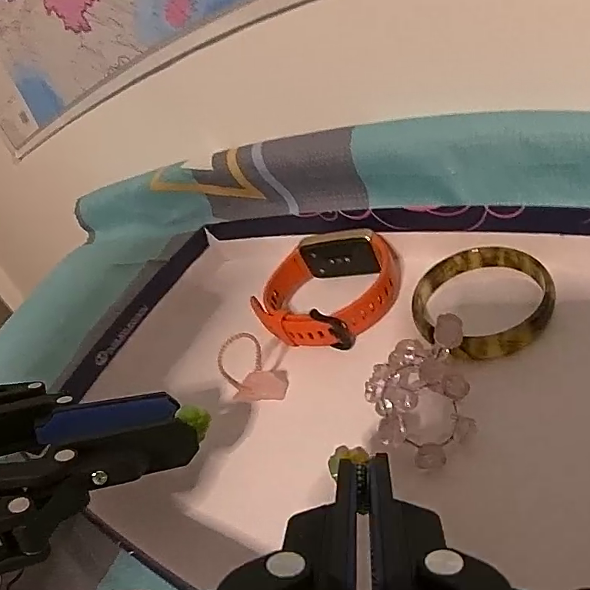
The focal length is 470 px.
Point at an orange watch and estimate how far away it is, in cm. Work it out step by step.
Location: (344, 253)
Edge pixels: (284, 343), (380, 236)
Size in pixels = sqrt((380 - 284)^2 + (343 - 236)^2) = 144 px
Physical size ≈ 6.8 cm
Depth = focal length * physical size / size in pixels = 470 * 6.8 / 144 = 22.2 cm
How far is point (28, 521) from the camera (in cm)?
9.9
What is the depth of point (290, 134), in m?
0.33
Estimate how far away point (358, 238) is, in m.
0.23
